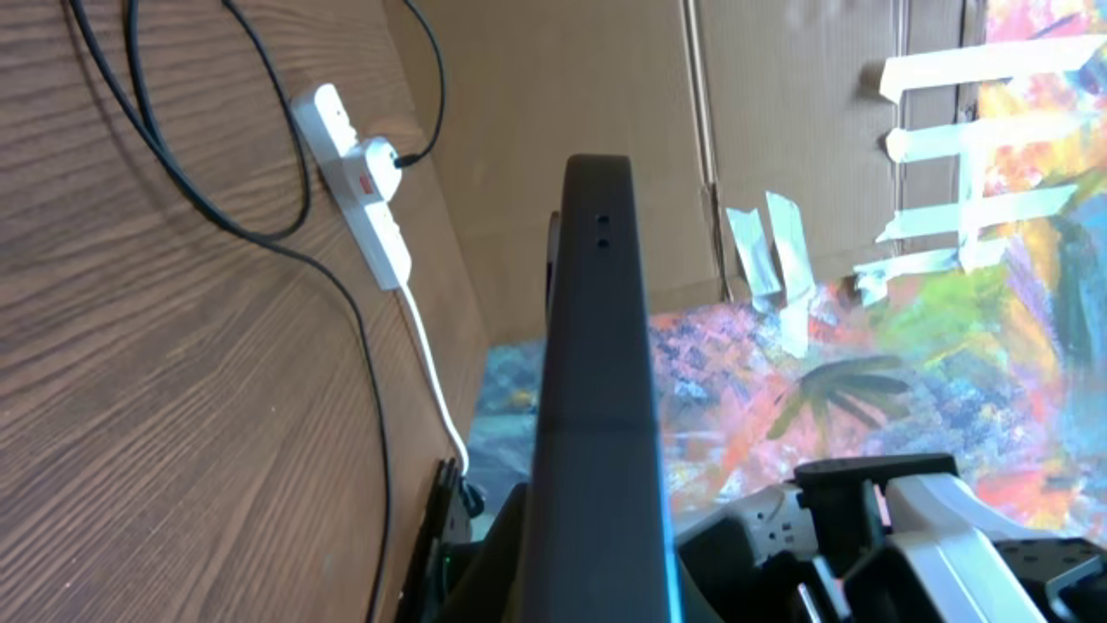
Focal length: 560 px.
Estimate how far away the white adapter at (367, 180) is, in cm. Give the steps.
Physical size: about 19.7 cm
Opposite edges: (321, 88), (411, 267)
Apparent size = sqrt((411 - 321)^2 + (267 - 88)^2) = 200 px
Depth = focal length * physical size / apparent size = 560 * 19.7 / 200 = 55.2 cm
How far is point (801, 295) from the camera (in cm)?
101.5
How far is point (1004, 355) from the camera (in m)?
1.082
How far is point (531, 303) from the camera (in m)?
1.014
